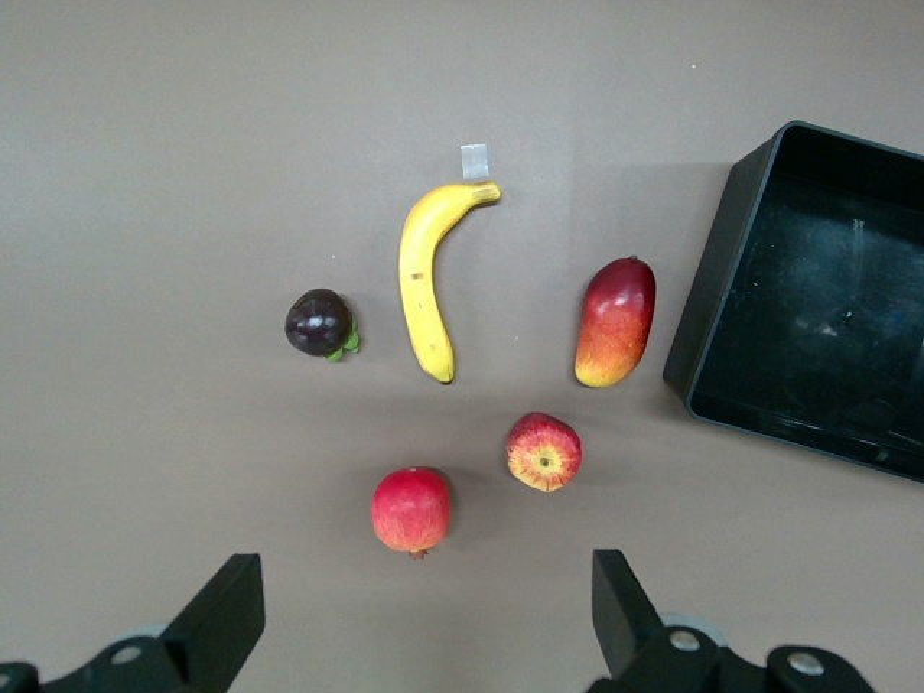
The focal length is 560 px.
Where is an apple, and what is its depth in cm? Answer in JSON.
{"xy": [543, 446], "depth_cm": 49.7}
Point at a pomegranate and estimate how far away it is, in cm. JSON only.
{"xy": [412, 504], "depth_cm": 51.2}
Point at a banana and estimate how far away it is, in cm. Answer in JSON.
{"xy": [443, 205], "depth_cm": 49.4}
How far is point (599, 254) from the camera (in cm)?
52.9
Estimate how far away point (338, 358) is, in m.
0.538
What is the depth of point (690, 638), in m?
0.104
